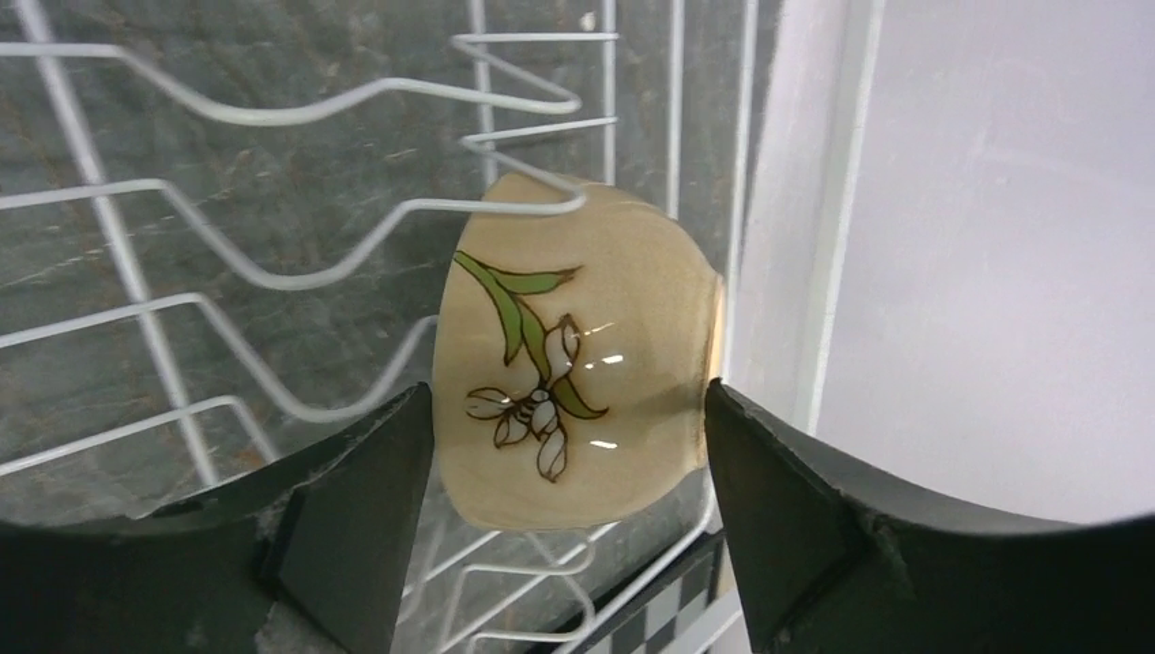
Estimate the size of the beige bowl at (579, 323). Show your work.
Physical size ~ 9.0 cm
Edge pixels: (557, 528), (595, 184)
Size in the image = sqrt((595 - 557)**2 + (528 - 184)**2) = 346 px
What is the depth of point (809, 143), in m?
0.37
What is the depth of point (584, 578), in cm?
36.9
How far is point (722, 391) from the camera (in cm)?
13.5
